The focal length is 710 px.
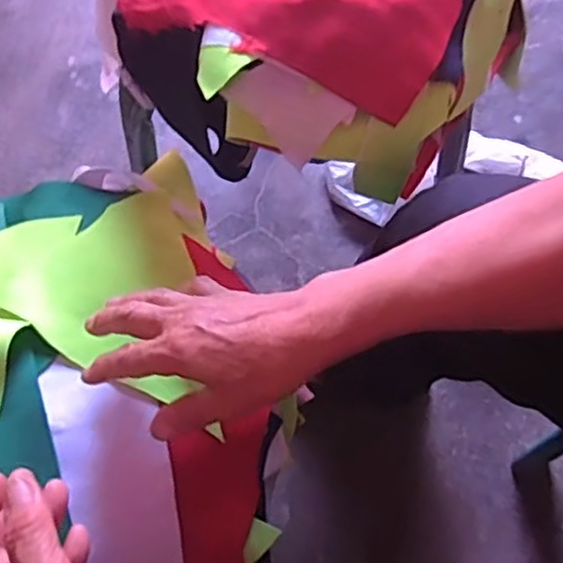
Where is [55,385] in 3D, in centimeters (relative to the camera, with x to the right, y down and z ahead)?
(-15.1, 6.9, 46.9)

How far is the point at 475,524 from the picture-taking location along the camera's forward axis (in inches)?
30.05

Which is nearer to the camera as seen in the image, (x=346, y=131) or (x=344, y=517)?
(x=346, y=131)

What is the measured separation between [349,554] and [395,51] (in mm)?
503

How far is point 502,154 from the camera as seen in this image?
0.87 meters

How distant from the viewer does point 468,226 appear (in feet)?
1.23

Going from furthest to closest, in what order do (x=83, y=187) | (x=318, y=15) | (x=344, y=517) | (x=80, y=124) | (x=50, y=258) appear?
(x=80, y=124) > (x=344, y=517) > (x=83, y=187) > (x=50, y=258) > (x=318, y=15)

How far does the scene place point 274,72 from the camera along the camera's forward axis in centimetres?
45.5

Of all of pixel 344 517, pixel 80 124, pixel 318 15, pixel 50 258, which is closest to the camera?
pixel 318 15

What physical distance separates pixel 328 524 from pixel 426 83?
467 mm

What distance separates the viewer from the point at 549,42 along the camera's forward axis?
3.341ft

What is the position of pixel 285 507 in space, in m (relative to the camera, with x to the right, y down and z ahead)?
(0.002, 0.235, 0.767)

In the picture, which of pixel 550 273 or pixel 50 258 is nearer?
pixel 550 273

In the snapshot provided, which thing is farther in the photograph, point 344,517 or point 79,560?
point 344,517

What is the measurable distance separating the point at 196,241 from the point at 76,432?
18.0 centimetres

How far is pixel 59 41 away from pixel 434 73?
28.50 inches

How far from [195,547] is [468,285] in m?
0.26

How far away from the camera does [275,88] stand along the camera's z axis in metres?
0.46

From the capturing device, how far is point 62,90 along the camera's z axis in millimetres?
977

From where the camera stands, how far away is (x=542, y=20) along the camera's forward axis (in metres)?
1.03

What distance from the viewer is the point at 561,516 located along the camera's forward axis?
771 mm

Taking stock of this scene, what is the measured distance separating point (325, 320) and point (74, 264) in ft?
0.75

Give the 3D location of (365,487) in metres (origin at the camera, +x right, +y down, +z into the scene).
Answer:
(0.084, 0.210, 0.760)
